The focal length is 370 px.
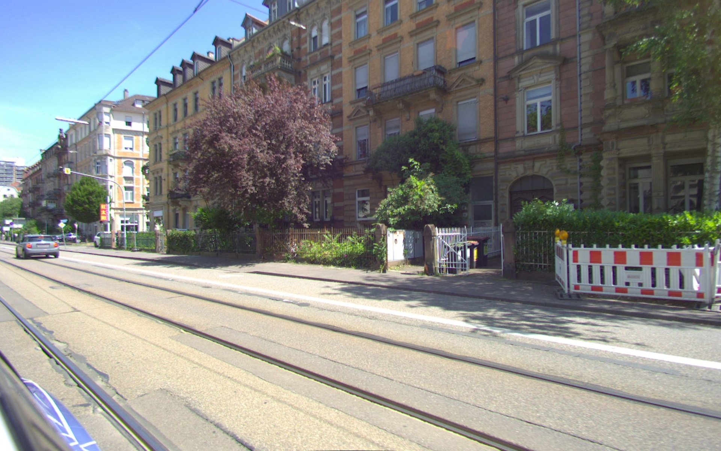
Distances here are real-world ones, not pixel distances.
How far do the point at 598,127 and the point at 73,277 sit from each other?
19.7 m

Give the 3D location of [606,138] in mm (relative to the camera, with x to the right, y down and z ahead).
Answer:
(8255, -2741, 12308)

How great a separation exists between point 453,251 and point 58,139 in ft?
293

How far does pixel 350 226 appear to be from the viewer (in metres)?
22.3

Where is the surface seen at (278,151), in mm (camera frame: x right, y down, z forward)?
(-3394, -3123, 16633)

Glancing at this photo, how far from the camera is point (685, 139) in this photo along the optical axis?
433 inches

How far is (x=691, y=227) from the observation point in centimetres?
797

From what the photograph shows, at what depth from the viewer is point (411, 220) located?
15.0 meters

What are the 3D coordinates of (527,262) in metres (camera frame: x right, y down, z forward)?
(4.65, 0.99, 10.08)

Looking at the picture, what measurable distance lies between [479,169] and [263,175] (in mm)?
10224

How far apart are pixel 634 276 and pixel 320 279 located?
8055 millimetres

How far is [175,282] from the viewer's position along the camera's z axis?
11370mm

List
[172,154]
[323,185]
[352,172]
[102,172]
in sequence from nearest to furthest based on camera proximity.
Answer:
[352,172], [323,185], [172,154], [102,172]

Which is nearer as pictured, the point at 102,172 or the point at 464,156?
the point at 464,156

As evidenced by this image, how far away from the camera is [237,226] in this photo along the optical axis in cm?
2082

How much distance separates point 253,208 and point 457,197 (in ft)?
30.4

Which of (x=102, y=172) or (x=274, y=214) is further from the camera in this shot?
(x=102, y=172)

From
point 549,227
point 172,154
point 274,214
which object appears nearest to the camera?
point 549,227

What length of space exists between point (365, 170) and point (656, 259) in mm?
14572

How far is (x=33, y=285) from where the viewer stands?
1118 centimetres

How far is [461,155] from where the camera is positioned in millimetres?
16250

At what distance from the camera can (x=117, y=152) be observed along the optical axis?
56.5m

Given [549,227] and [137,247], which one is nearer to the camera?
[549,227]
